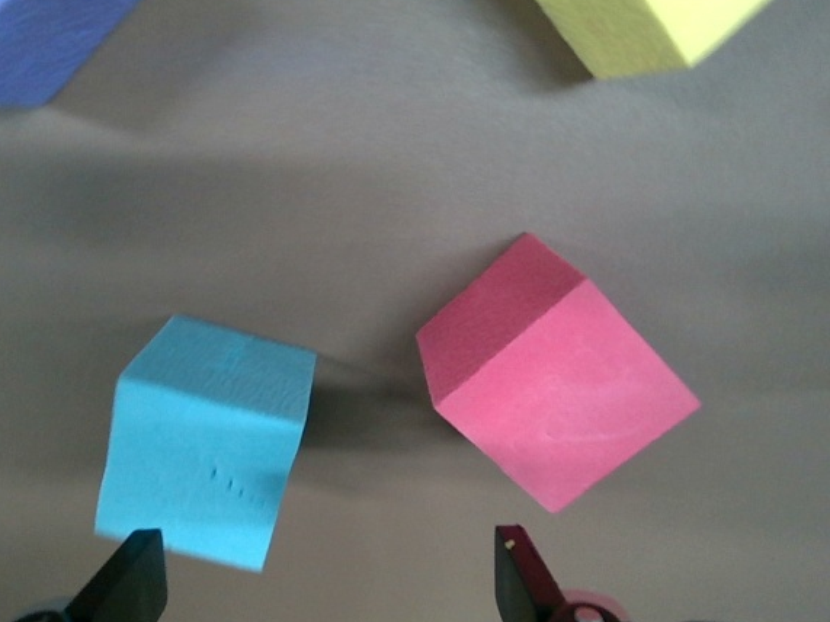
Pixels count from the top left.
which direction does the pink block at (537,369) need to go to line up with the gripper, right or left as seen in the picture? left
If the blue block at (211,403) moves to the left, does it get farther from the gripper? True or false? true
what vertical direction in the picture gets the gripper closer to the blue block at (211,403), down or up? up
